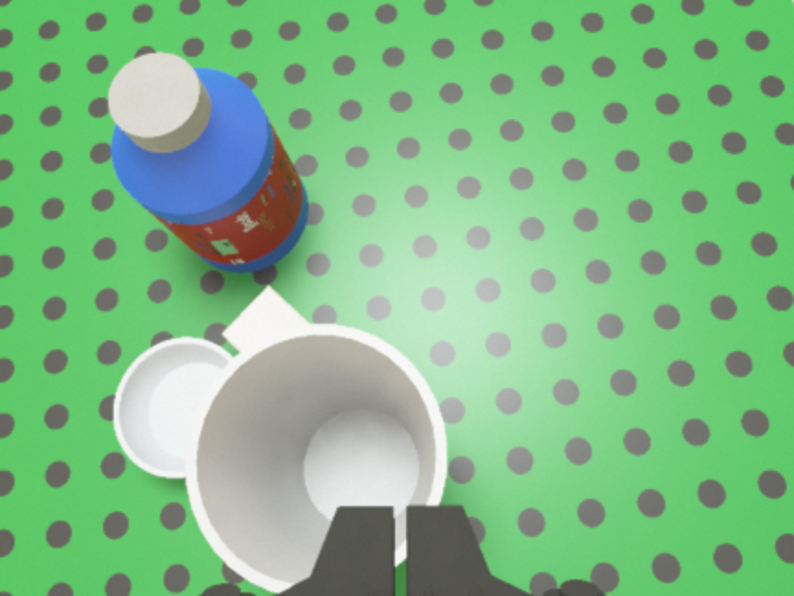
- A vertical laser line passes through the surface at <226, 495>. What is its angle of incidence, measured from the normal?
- 84°
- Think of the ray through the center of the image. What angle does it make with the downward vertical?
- 14°
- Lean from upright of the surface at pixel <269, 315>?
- 90°
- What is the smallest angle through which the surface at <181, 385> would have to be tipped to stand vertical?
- 90°
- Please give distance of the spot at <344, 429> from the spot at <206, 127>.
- 13.8 centimetres
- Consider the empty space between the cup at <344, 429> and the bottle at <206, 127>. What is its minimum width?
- 6.1 centimetres
